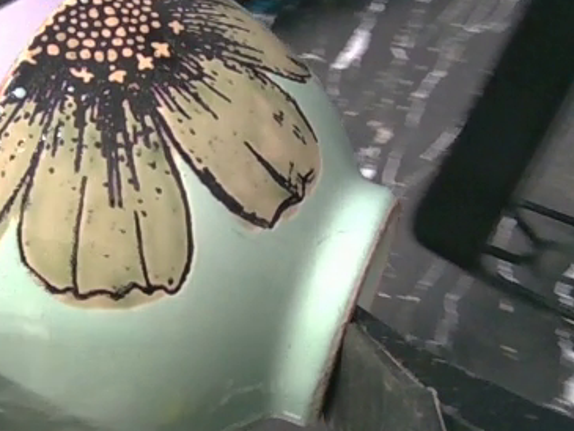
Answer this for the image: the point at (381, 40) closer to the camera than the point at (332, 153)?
No

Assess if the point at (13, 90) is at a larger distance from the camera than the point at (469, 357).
No

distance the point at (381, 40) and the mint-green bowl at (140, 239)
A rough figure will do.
Approx. 33 centimeters

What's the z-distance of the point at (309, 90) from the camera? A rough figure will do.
Approx. 13 centimeters

